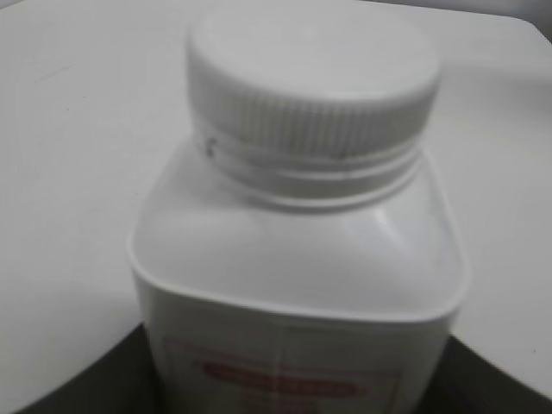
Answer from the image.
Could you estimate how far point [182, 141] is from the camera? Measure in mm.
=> 241
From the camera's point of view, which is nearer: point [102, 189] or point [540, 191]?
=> point [102, 189]
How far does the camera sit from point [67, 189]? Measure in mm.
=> 202
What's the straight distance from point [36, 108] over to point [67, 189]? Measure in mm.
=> 92
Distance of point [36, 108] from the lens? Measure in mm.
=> 262
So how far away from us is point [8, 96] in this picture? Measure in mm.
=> 272
